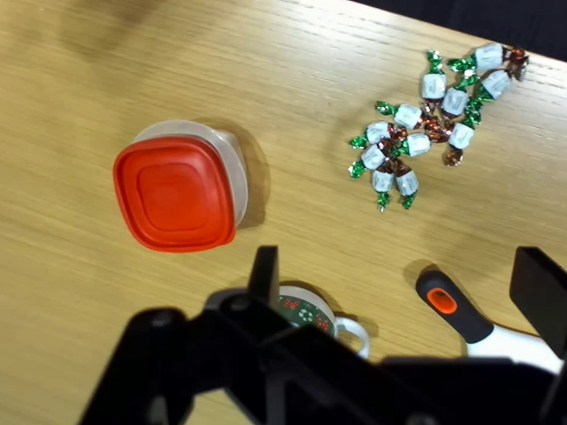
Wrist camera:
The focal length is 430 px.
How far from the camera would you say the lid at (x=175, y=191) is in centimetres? 42.1
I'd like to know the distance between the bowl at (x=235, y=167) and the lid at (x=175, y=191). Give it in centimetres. 6.2
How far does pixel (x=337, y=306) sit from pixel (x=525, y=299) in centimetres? 39.0
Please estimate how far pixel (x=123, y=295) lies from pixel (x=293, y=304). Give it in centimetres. 25.4
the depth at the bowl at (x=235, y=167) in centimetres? 41.1
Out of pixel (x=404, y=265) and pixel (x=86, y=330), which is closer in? pixel (x=404, y=265)
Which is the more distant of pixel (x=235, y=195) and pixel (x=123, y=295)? pixel (x=123, y=295)
